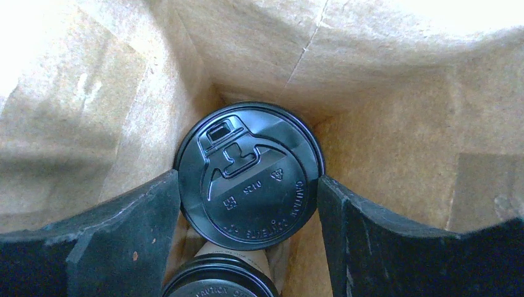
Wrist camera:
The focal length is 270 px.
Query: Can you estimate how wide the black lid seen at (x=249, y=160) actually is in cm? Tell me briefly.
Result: Maybe 7 cm.
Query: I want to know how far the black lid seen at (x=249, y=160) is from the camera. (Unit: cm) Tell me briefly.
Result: Estimated at 14 cm.
